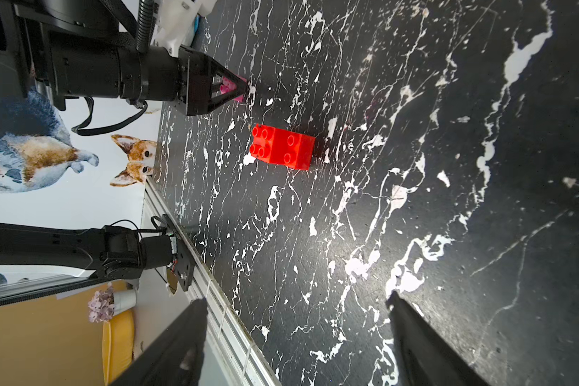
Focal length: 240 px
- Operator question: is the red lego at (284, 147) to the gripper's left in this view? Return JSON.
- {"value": true}
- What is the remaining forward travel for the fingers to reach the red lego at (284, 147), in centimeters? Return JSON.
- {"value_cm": 15.3}
